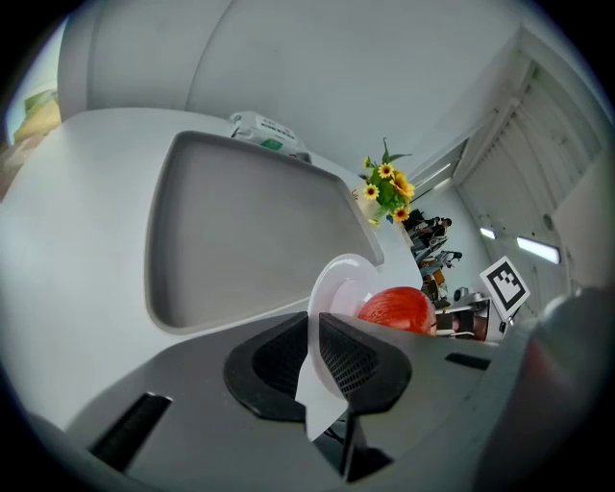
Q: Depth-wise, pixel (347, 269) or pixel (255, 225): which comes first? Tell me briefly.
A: Pixel (347, 269) is nearer the lens.
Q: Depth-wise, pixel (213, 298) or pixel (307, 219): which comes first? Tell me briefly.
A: Pixel (213, 298) is nearer the lens.
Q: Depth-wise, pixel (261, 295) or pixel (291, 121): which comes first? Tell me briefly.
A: Pixel (261, 295) is nearer the lens.
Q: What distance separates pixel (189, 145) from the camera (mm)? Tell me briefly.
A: The camera is 153 millimetres from pixel (189, 145).
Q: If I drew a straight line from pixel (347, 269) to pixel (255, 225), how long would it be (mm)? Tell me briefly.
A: They're about 122 millimetres apart.
